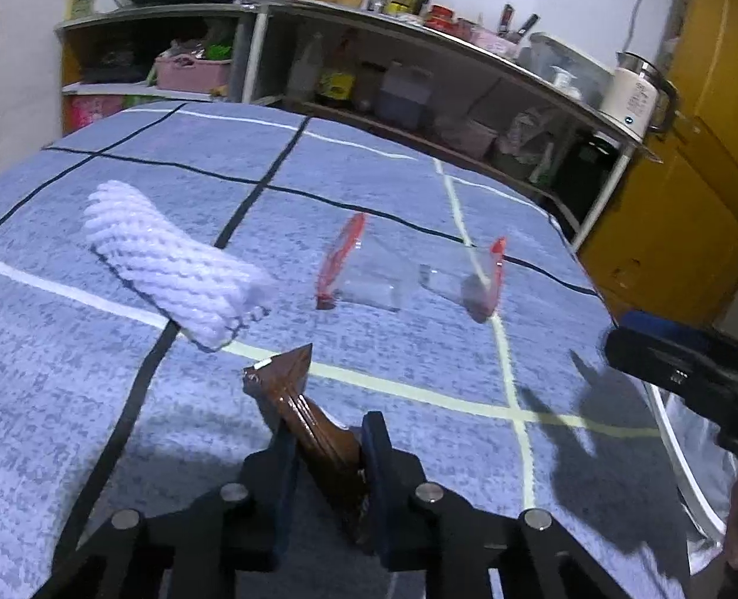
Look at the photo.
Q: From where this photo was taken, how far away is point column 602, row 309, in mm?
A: 292
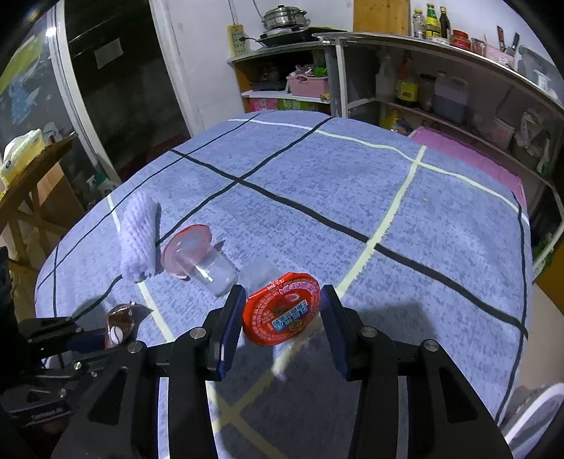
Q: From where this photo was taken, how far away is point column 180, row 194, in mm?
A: 252
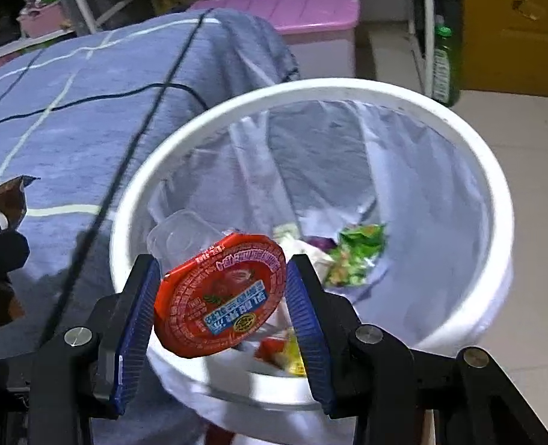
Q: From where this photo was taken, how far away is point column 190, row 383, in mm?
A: 159
